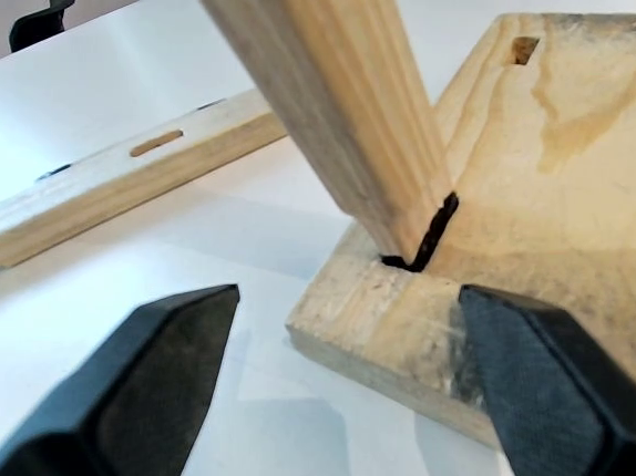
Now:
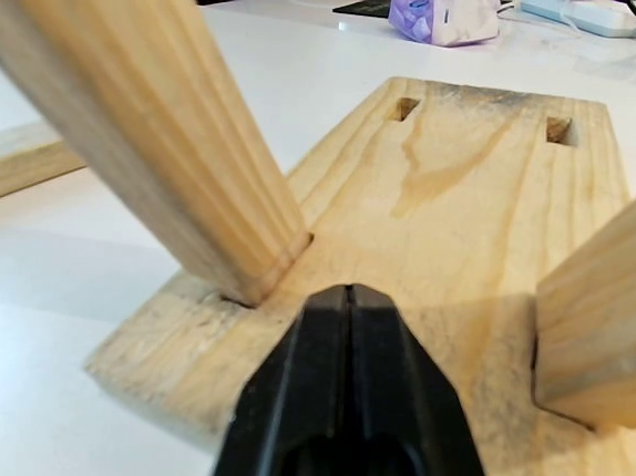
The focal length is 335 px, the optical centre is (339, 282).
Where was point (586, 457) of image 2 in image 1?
out of view
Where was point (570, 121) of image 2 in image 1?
out of view
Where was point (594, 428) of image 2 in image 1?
out of view
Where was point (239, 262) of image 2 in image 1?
moved
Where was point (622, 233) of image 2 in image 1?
out of view
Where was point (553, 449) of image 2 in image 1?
out of view
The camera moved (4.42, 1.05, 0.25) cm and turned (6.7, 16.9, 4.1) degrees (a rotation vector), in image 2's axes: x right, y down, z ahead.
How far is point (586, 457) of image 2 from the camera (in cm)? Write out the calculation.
Same point in image 1: out of view, so can't triangulate
Estimated depth ≈ 7.5 cm
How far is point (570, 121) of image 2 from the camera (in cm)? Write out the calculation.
Same point in image 1: out of view, so can't triangulate
Estimated depth ≈ 19.0 cm
